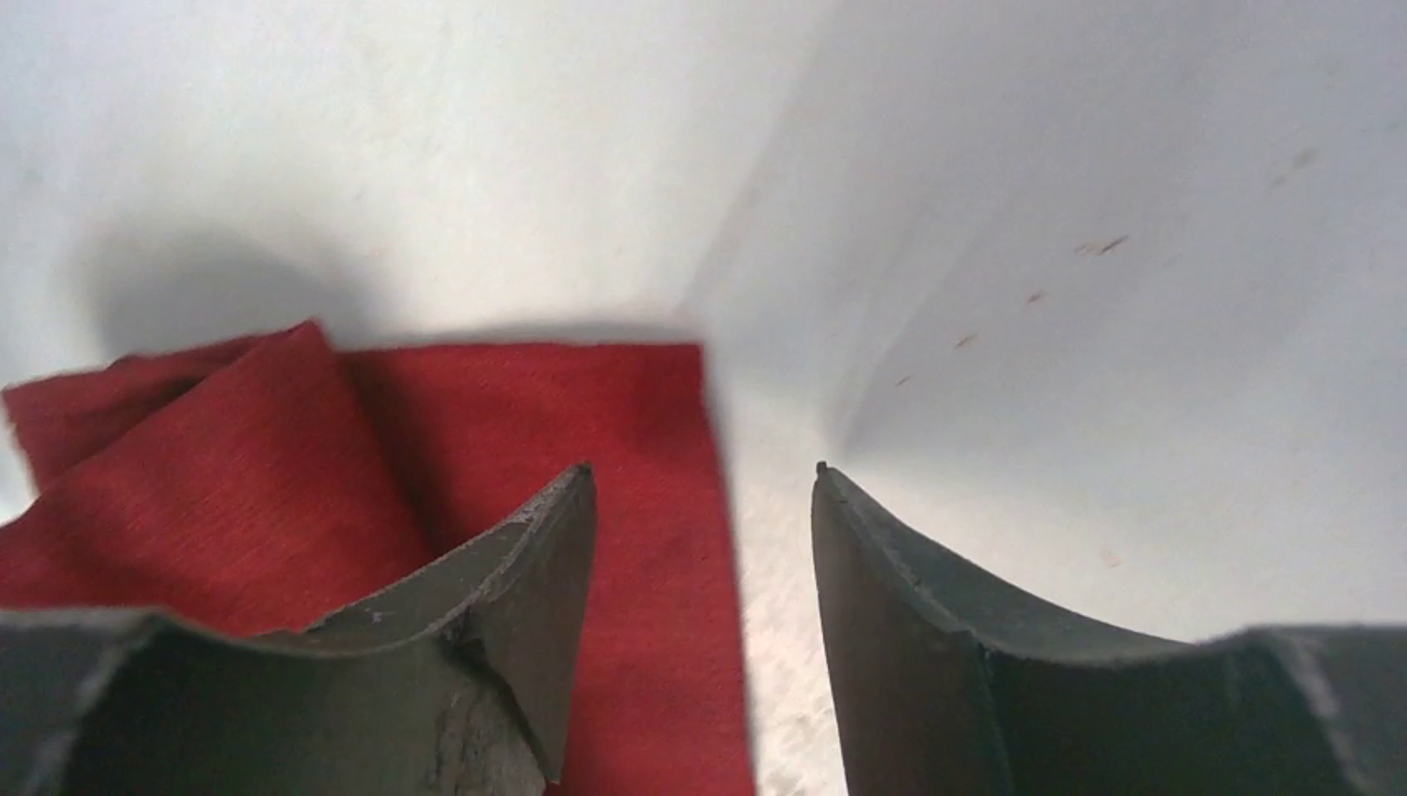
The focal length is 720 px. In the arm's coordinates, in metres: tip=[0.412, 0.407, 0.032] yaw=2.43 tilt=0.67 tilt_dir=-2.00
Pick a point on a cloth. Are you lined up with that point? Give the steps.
Cloth: at (266, 468)
Spot straight below the gripper: (715, 457)
Error right in the image ≈ -0.091 m
Error up in the image ≈ 0.002 m
Image right, in the arm's axes = (cos(yaw), sin(yaw)) = (cos(2.43), sin(2.43)) = (-0.757, 0.653)
Image up, in the arm's axes = (-sin(yaw), cos(yaw)) = (-0.653, -0.757)
Move = error right × image right + error up × image up = -0.091 × (-0.757, 0.653) + 0.002 × (-0.653, -0.757) = (0.068, -0.061) m
Goal = tip + move = (0.412, 0.407) + (0.068, -0.061) = (0.480, 0.346) m
Length of the move = √(0.068² + (-0.061)²) = 0.091 m
Lined up (within 0.02 m)? 0.091 ≥ 0.02, so no
